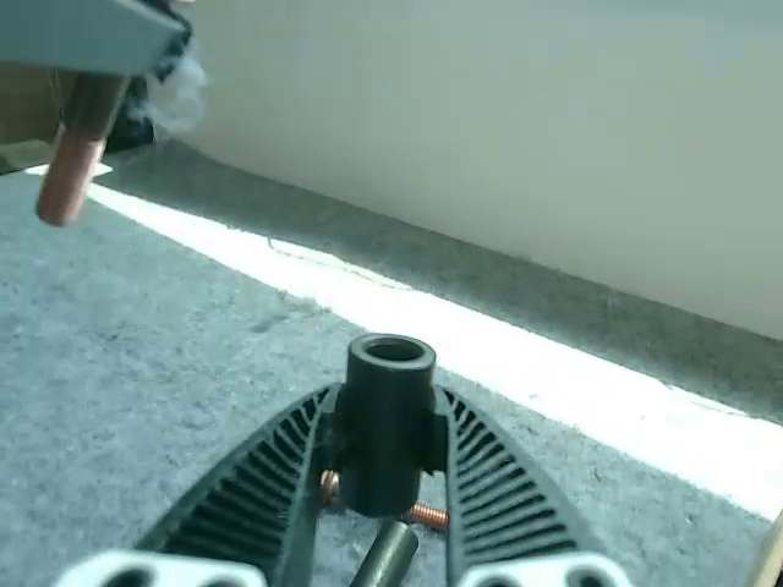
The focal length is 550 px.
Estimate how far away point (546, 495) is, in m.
0.09
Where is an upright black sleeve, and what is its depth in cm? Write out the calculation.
Location: (388, 409)
Endpoints: (385, 334), (385, 515)
Apparent size = 515 - 334 = 181 px
Physical size ≈ 3.8 cm
Depth = focal length · physical size / apparent size = 550 · 3.8 / 181 = 11.5 cm
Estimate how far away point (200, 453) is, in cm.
28.7
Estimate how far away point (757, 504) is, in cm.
28.4
